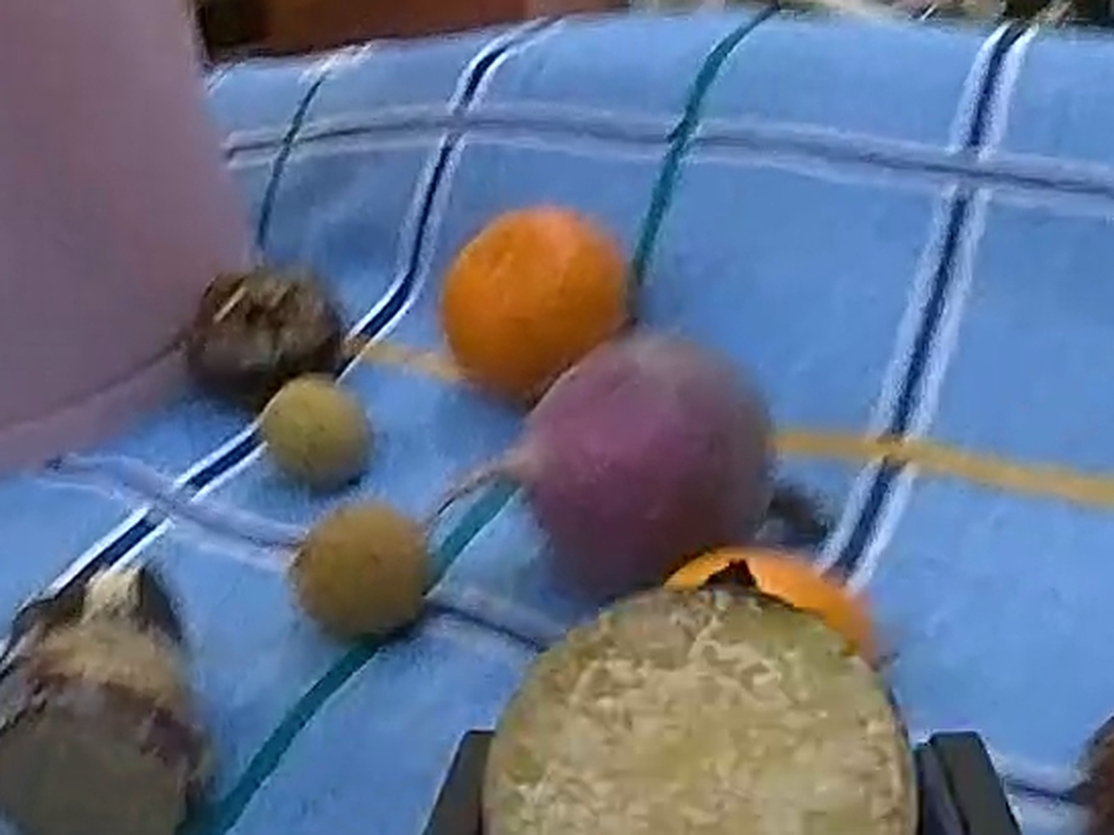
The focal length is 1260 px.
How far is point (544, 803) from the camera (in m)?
0.10
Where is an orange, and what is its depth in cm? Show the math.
Position in the image: (536, 298)
Opposite edges: (452, 358), (610, 232)
Size in the image = √((610 − 452)² + (358 − 232)²) = 202 px
Physical size ≈ 4.9 cm
Depth = focal length × physical size / size in the image = 1260 × 4.9 / 202 = 30.6 cm
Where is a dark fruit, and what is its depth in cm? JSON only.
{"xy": [265, 324], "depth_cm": 31.0}
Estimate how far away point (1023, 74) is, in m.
0.32
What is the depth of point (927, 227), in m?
0.30
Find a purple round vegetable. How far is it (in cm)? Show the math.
Position in the image: (652, 447)
Opposite edges: (533, 512), (761, 400)
Size in the image = √((761 − 533)² + (512 − 400)²) = 254 px
Physical size ≈ 4.7 cm
Depth = focal length × physical size / size in the image = 1260 × 4.7 / 254 = 23.3 cm
